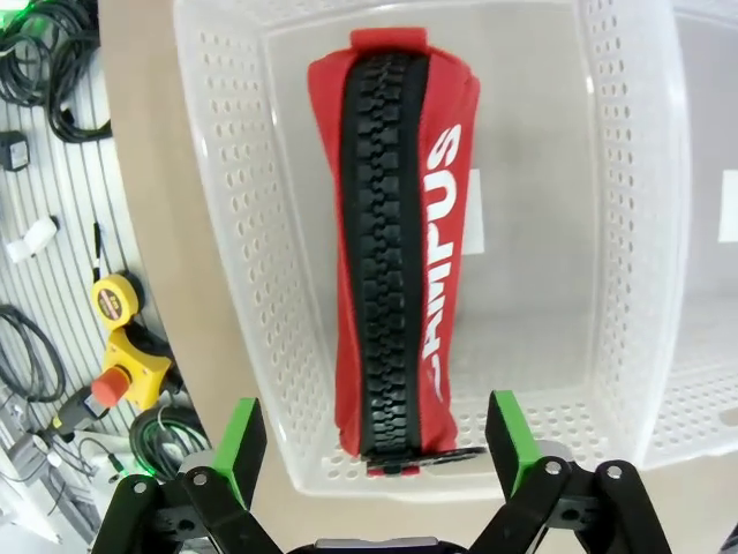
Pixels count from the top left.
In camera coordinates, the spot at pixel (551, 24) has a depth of 18.9cm.
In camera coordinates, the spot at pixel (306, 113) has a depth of 22.6cm.
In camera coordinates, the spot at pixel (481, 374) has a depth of 27.4cm.
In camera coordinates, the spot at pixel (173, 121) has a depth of 23.9cm.
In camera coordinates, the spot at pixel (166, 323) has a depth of 29.8cm.
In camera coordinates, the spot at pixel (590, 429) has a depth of 23.7cm.
